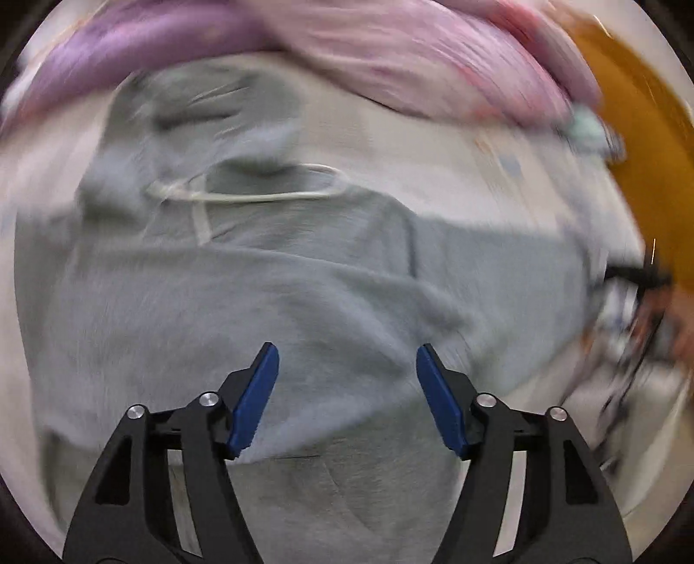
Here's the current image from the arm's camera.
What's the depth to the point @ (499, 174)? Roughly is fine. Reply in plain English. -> 34cm.
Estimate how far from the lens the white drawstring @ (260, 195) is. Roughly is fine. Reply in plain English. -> Depth: 22cm.
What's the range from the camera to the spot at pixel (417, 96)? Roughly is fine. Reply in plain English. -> Roughly 32cm.
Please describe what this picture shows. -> A grey garment with a white cord lies spread on a pale surface in front of a black gripper with blue pads, with colourful fabrics in the background and part of another device at the right.
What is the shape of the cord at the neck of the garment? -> Long, thin and gently curved.
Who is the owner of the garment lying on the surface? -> I cannot tell from the photo who owns it.
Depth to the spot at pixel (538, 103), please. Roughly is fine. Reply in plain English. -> Close to 34cm.
